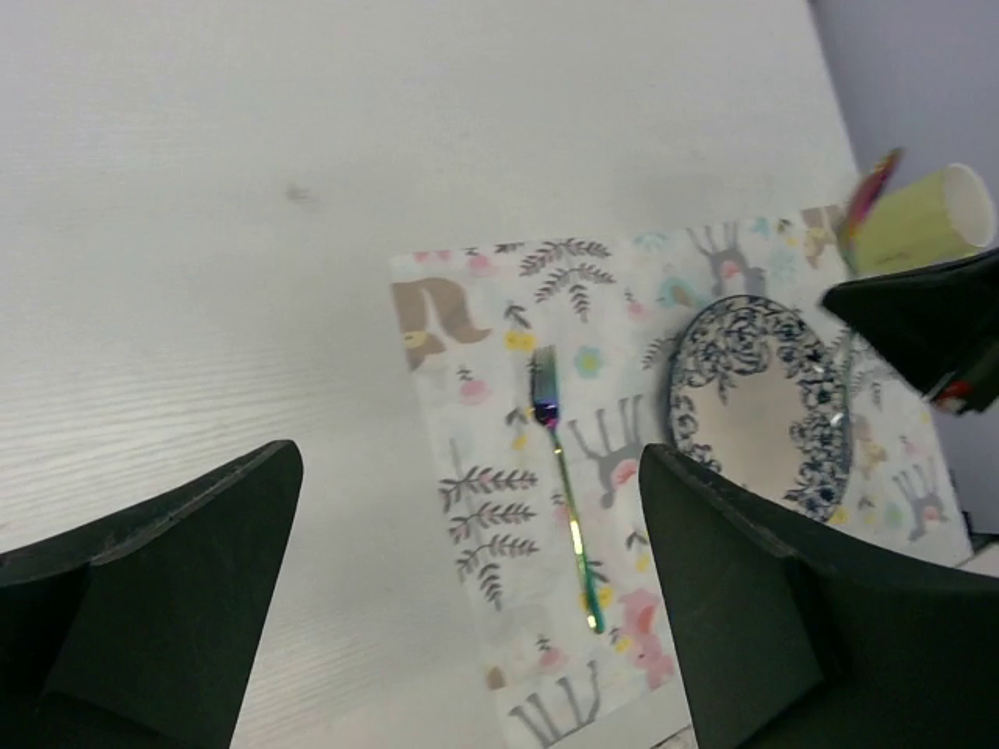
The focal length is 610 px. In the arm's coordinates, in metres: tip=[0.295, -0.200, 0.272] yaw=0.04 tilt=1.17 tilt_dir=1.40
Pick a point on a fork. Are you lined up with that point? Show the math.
Fork: pixel (545, 390)
Going straight down, the gripper lands at: (300, 498)
Offset right in the image ≈ 0.167 m
Offset up in the image ≈ 0.083 m
Image right, in the arm's axes = (cos(yaw), sin(yaw)) = (cos(0.04), sin(0.04)) = (0.999, 0.040)
Image up, in the arm's axes = (-sin(yaw), cos(yaw)) = (-0.040, 0.999)
Move = offset right * image right + offset up * image up = 0.167 * (0.999, 0.040) + 0.083 * (-0.040, 0.999) = (0.164, 0.090) m
Goal = tip + move = (0.295, -0.200) + (0.164, 0.090) = (0.459, -0.110) m
Distance to move = sqrt(0.164^2 + 0.090^2) = 0.187 m
Lined up (within 0.02 m)? 0.187 >= 0.02, so no
